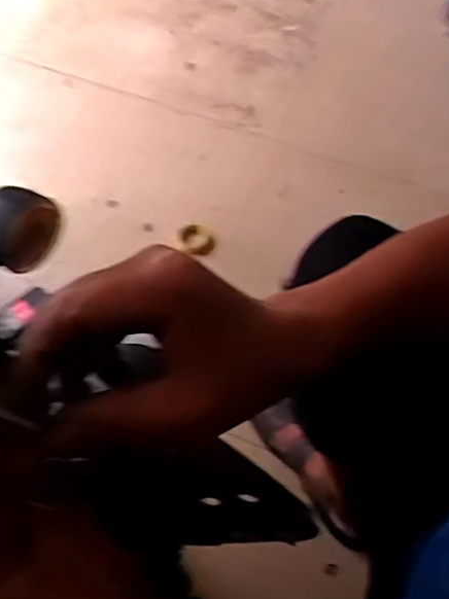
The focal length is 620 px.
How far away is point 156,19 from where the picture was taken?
4.662 ft

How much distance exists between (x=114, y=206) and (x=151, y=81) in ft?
1.088

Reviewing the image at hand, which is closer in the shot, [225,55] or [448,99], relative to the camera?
[225,55]

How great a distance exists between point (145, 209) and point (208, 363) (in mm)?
924

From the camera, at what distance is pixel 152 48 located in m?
1.373

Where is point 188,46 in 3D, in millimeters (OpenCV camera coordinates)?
(-79, -555, 1380)

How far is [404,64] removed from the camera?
1.590 metres

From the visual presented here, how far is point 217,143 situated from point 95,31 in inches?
16.81

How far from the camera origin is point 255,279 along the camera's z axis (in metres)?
1.106

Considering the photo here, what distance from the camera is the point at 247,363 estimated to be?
27.7cm

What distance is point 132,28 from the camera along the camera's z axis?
139.7 centimetres

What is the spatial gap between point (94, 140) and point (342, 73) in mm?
643

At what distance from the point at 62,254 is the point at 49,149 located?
0.228 m

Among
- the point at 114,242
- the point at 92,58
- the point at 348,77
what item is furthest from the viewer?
the point at 348,77

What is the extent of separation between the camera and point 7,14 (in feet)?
4.574

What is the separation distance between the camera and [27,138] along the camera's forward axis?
47.56 inches

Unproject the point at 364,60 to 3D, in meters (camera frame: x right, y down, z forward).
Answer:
(0.335, -0.577, 1.537)

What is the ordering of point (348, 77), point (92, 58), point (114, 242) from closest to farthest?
1. point (114, 242)
2. point (92, 58)
3. point (348, 77)

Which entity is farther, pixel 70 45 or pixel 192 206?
pixel 70 45

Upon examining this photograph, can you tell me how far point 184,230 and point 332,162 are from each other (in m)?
0.351

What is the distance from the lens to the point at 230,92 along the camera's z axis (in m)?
1.327

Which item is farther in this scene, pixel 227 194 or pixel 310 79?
pixel 310 79

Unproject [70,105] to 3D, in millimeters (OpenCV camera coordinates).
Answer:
(-316, -398, 1266)
